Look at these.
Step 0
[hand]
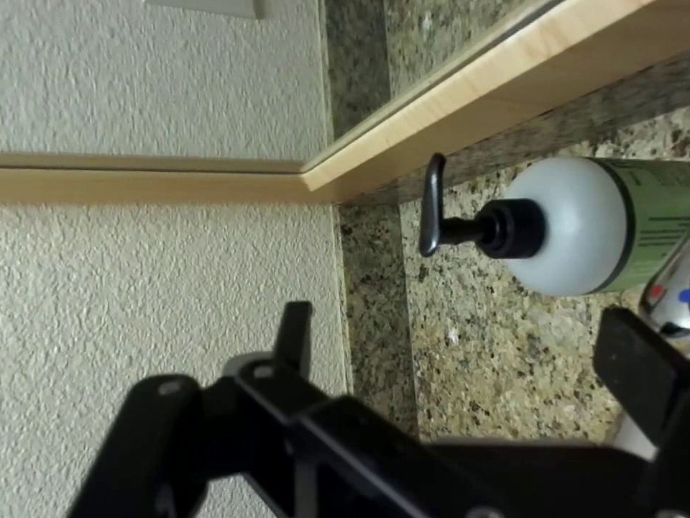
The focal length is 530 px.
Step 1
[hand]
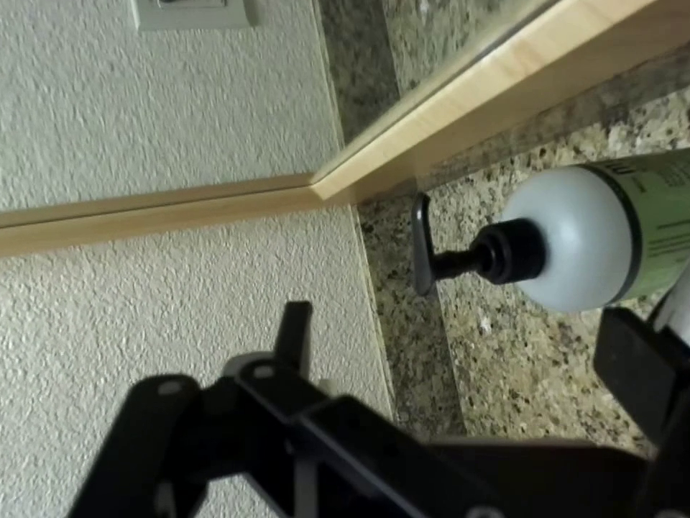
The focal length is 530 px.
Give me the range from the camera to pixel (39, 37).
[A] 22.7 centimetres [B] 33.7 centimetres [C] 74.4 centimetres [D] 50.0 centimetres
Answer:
D
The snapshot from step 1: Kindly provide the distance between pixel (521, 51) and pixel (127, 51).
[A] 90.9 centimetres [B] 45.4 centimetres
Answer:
B
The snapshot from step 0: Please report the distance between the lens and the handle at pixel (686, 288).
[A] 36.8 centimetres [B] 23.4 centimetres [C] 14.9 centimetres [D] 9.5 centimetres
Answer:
C
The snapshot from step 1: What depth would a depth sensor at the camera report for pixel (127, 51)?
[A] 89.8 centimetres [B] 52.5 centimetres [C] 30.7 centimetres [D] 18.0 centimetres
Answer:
B
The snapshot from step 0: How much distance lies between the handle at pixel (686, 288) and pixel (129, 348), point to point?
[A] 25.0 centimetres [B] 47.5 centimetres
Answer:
B
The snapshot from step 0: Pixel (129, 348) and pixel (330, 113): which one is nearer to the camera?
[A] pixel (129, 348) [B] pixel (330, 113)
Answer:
A
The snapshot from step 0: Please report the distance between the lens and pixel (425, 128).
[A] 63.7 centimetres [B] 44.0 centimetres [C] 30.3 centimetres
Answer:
C
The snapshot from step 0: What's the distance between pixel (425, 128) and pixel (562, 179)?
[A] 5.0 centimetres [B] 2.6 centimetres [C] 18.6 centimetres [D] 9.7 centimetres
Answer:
D
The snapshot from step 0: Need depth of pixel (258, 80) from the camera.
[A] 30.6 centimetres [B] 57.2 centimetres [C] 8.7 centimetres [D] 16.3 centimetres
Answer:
B
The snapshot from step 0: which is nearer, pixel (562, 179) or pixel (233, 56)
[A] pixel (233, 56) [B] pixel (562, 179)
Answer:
B
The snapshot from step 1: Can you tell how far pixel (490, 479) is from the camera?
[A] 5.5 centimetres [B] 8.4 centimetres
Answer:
B
